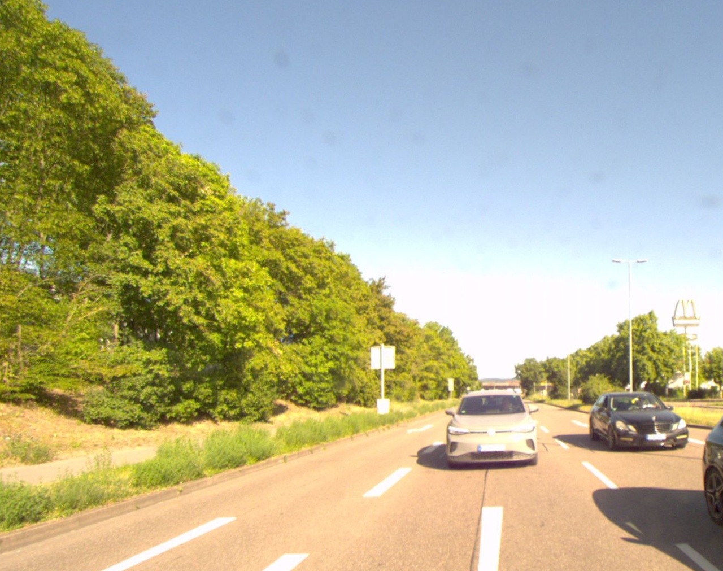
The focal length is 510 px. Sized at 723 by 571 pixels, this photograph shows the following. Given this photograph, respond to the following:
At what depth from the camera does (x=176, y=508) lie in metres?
8.88

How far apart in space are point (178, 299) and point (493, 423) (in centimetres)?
940

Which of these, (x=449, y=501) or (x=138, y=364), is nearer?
(x=449, y=501)

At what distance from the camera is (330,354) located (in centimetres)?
3052

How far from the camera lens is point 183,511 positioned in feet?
28.2

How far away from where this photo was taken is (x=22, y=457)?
12168mm

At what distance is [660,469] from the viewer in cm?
879

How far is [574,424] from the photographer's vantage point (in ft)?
72.0

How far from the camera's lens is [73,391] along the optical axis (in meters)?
14.9

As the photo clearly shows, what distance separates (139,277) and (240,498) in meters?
9.26

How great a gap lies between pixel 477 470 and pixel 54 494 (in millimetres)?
7045

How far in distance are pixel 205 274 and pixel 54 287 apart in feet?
22.6

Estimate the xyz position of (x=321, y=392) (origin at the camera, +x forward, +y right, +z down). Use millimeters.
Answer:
(30965, -2130, 6138)

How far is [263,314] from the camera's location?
22.0 metres

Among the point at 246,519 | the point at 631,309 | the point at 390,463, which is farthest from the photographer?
the point at 631,309

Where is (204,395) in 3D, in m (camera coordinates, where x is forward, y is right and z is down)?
(19.02, -5.03, 3.78)

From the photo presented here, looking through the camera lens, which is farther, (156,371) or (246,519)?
(156,371)

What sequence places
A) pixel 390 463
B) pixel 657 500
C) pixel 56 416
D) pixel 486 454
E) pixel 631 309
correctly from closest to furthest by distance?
pixel 657 500, pixel 486 454, pixel 390 463, pixel 56 416, pixel 631 309

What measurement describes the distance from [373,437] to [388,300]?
26499mm

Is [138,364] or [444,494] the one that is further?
[138,364]

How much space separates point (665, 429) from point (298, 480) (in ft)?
27.8

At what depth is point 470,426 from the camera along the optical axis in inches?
391

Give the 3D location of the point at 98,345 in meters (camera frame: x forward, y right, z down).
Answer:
(19.54, -8.11, 2.17)
